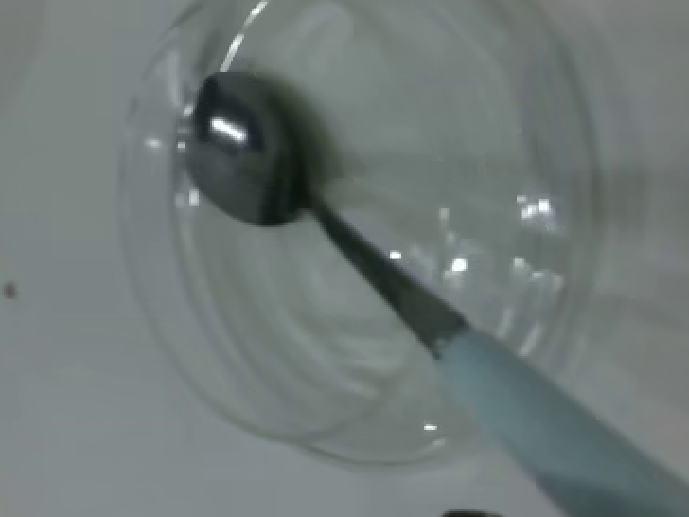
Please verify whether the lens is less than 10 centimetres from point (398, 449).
No
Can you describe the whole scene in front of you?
I see a round, clear glass dish on a pale surface, with a metal spoon lying across it. The spoon's light blue handle reaches toward the lower right, and the picture is somewhat blurry. There is also a small dark speck on the surface at the left.
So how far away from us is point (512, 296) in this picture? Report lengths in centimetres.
17.6
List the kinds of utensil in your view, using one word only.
Spoon
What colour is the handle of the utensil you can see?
The handle is pale blue.
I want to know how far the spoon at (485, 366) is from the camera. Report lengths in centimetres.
13.4
